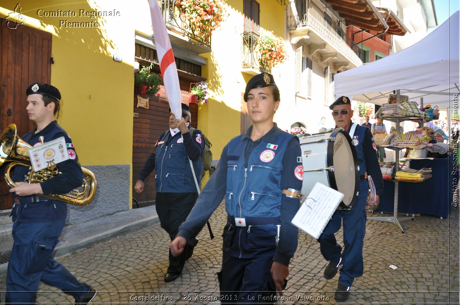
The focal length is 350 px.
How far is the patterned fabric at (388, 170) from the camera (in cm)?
688.3
